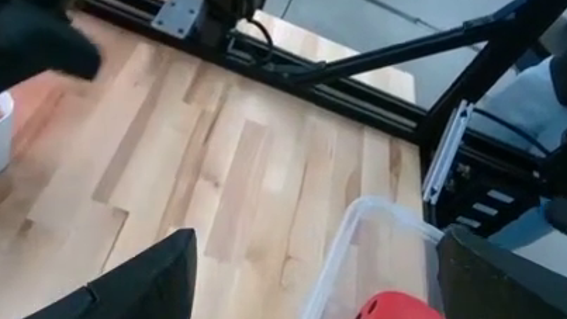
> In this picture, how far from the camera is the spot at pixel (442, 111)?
Roughly 675 mm.
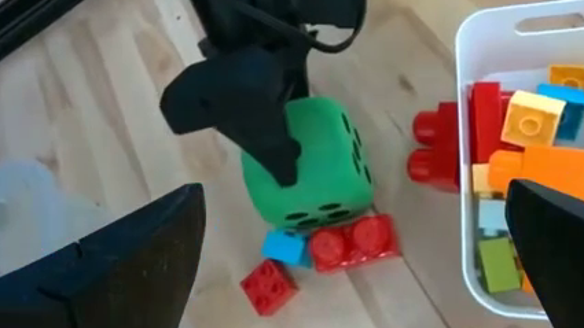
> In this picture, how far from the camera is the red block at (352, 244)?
Roughly 330 mm.
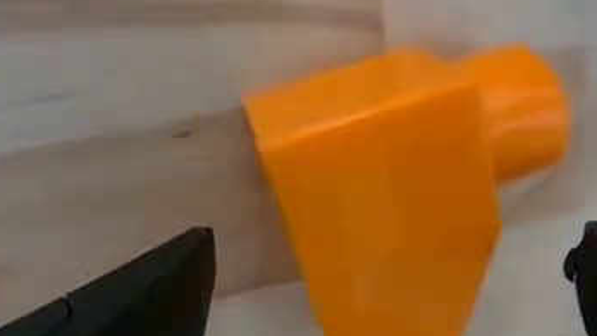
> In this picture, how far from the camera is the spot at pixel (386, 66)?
Roughly 105 mm.
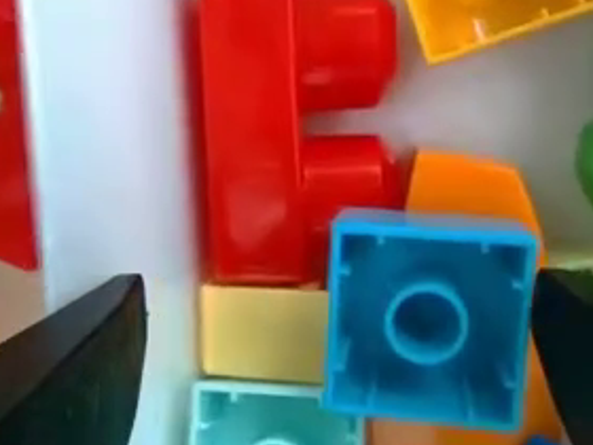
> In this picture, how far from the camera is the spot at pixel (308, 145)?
Roughly 144 mm.
